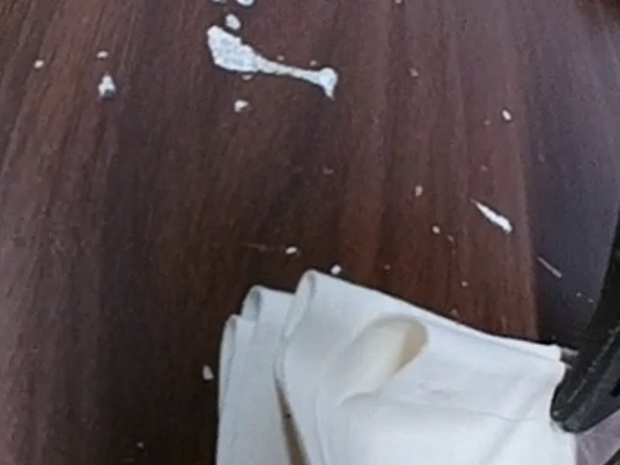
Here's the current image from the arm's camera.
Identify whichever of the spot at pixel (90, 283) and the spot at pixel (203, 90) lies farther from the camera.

spot at pixel (203, 90)

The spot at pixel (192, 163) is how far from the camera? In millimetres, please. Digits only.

116

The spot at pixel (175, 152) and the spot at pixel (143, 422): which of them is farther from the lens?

spot at pixel (175, 152)

